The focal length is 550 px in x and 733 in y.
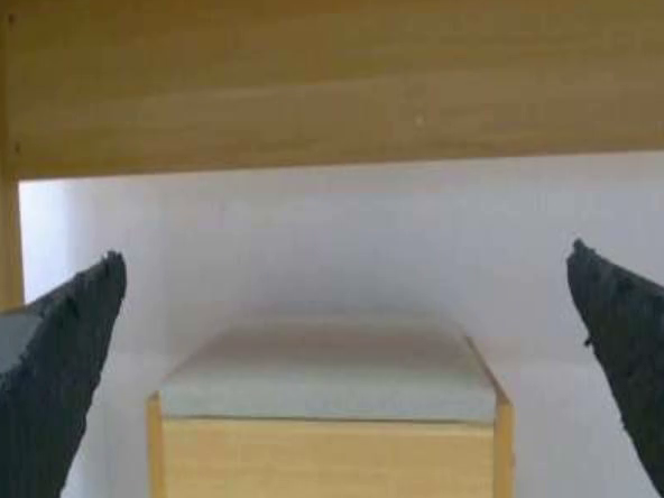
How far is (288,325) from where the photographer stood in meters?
0.69

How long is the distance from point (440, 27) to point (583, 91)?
6.65 inches

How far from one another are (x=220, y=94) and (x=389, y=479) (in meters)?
0.41

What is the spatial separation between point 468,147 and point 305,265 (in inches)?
10.08

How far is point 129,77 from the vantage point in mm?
703

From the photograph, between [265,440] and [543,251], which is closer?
[265,440]

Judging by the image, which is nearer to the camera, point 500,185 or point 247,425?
point 247,425

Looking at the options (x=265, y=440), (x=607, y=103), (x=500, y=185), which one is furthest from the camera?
(x=500, y=185)

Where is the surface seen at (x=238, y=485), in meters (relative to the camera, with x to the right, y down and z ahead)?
(-0.091, 0.171, 0.519)

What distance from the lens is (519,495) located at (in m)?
0.74

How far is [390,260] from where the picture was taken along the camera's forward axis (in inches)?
29.80

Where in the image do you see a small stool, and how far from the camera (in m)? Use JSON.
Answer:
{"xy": [328, 454], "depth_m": 0.507}

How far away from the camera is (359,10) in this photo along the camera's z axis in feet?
2.16

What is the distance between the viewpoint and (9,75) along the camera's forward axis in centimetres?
72.4

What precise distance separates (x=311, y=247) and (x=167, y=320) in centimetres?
23.9

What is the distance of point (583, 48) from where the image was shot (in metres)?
0.63

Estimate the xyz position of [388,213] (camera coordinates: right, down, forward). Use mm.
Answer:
(76, -36, 754)

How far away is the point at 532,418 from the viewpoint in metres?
0.74
